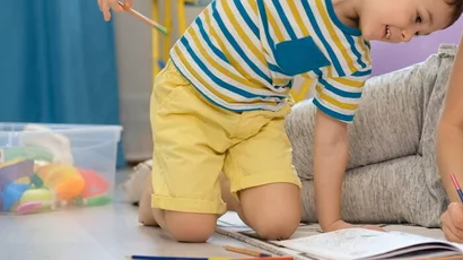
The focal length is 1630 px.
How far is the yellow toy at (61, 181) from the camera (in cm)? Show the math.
Edge pixels: (48, 163), (74, 198)
Real span: about 9.6 cm
Span in pixels = sqrt((74 - 48)^2 + (198 - 163)^2) = 44 px
Depth = focal length * real span / span in pixels = 1630 * 9.6 / 44 = 355.6 cm
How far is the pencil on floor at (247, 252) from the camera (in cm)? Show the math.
Edge pixels: (223, 246), (269, 256)
Real span: about 7.8 cm
Span in pixels = sqrt((269 - 223)^2 + (256 - 246)^2) = 47 px
Depth = focal length * real span / span in pixels = 1630 * 7.8 / 47 = 270.5 cm
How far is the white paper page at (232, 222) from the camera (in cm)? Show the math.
Edge pixels: (216, 224), (251, 229)
Real span: about 6.8 cm
Span in pixels = sqrt((251 - 216)^2 + (229 - 224)^2) = 35 px
Depth = focal length * real span / span in pixels = 1630 * 6.8 / 35 = 316.7 cm
